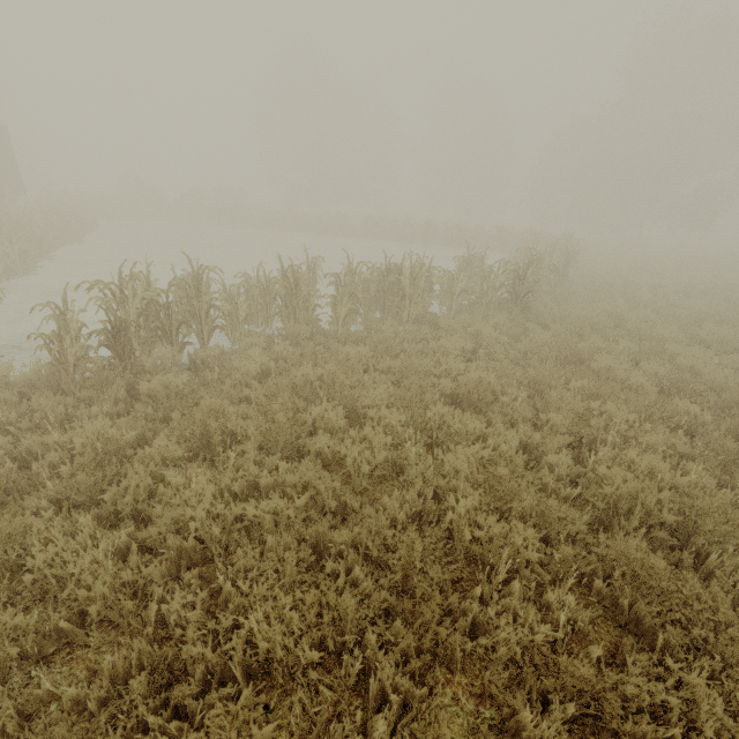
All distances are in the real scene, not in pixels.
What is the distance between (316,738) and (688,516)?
425cm

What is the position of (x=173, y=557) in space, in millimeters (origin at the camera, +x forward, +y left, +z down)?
(3299, 1747, 1675)

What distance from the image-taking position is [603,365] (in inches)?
282

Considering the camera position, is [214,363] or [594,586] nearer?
[594,586]

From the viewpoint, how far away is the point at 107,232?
2509 cm

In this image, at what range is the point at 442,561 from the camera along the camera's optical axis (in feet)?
11.1

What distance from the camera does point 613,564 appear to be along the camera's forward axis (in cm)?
353

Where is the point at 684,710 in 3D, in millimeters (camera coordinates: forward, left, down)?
(2496, -2126, 2305)

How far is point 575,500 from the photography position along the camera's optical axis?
15.0ft

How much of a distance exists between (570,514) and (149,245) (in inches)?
1002

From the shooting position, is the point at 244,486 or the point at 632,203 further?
the point at 632,203

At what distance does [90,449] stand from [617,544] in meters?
5.50

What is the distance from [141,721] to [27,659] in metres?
1.09

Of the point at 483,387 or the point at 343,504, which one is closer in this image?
the point at 343,504

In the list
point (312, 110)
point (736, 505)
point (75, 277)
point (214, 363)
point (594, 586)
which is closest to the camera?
point (594, 586)

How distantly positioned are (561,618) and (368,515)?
1717 millimetres

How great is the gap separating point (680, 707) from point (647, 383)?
17.8 ft

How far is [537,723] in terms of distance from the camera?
7.67 ft

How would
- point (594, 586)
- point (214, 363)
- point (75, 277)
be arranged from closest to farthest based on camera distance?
point (594, 586), point (214, 363), point (75, 277)

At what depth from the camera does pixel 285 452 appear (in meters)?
4.84
